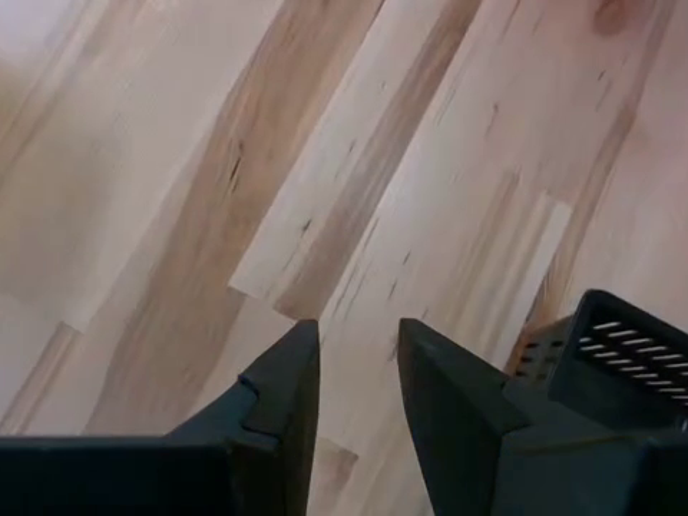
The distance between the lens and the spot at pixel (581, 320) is 6.7 inches.
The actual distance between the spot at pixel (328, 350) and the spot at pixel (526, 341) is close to 3.7 inches.
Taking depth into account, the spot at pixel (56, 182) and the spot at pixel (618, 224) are 10.6 inches apart.
